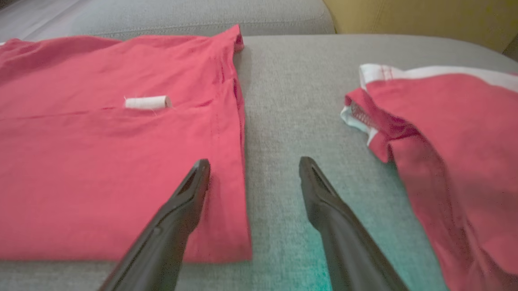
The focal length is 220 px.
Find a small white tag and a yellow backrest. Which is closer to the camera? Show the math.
Small white tag: pixel (148, 101), depth: about 14.6 cm
Yellow backrest: pixel (412, 0), depth: about 32.5 cm
Depths: 14.6 < 32.5
Closer to the camera: small white tag
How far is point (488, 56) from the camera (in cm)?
24.1
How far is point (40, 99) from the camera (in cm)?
17.1
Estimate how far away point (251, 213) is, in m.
0.108
